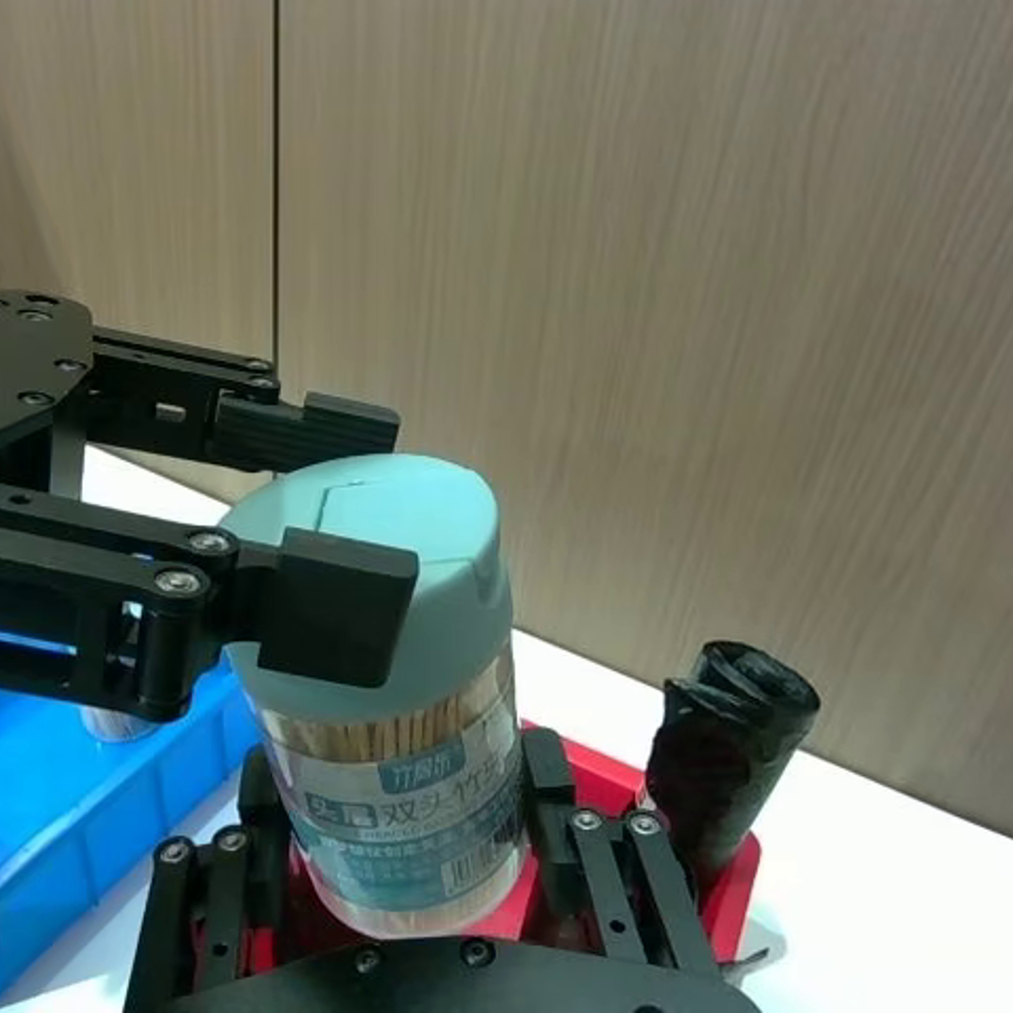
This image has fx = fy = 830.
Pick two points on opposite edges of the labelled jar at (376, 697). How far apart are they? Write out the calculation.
Real size ~ 4.1 cm
Edges: (251, 706), (514, 688)
Size in the image = sqrt((514 - 251)**2 + (706 - 688)**2) = 264 px
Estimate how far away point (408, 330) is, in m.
0.565
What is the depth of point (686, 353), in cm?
46.9
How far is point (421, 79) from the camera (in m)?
0.492
